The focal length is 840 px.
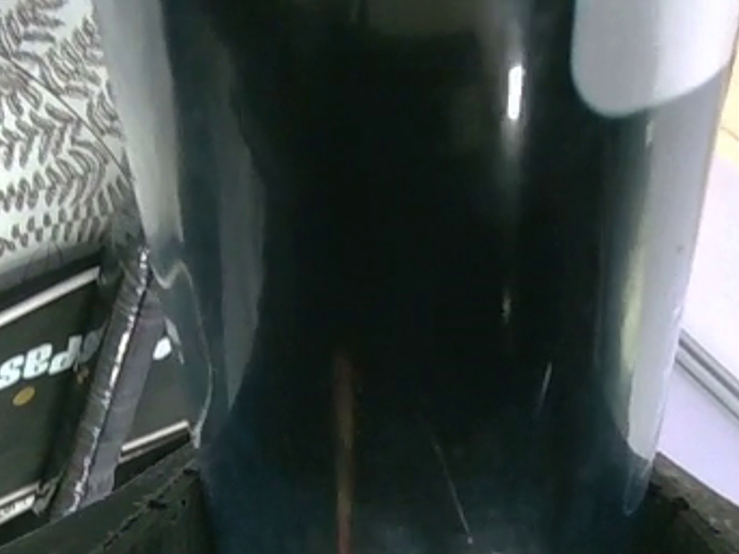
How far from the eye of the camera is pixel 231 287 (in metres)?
0.086

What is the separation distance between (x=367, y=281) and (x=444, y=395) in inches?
0.60

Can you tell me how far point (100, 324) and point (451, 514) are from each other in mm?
225

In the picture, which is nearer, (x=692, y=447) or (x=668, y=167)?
(x=668, y=167)

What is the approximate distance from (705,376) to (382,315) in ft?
3.391

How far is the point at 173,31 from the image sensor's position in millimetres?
74

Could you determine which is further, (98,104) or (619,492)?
(98,104)

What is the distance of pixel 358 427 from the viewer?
0.089m

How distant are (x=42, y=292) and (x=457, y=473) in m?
0.222

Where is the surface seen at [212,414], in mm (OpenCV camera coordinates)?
(-19, 17, 101)

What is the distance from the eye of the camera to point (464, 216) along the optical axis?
2.97 inches

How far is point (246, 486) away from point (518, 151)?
2.15 inches

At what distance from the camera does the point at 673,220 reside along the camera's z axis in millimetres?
84

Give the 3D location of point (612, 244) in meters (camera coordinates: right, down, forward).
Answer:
(0.023, -0.003, 0.080)

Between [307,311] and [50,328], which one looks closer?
[307,311]

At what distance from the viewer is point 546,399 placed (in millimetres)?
87

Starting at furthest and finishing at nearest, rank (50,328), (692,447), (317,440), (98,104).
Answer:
(692,447) → (50,328) → (98,104) → (317,440)

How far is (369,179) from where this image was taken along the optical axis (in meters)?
0.074

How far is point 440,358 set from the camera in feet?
0.272

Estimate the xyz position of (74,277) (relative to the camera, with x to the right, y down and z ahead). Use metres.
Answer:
(-0.098, 0.000, 0.287)

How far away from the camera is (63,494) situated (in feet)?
1.135

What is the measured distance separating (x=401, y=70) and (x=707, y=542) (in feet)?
0.201

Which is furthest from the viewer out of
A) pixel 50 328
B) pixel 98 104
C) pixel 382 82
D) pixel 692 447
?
pixel 692 447
